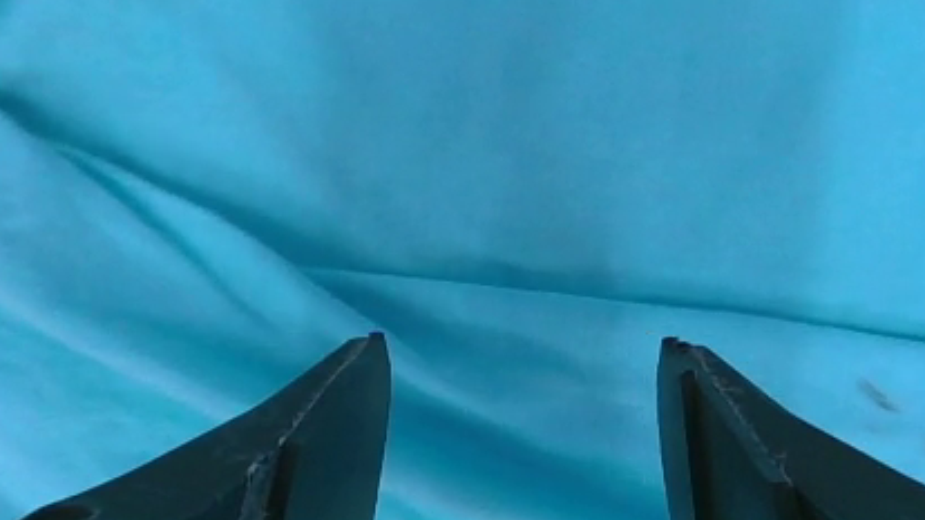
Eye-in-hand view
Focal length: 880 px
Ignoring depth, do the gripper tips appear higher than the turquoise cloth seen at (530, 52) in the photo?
no
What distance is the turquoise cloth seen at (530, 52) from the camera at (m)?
~0.176 meters
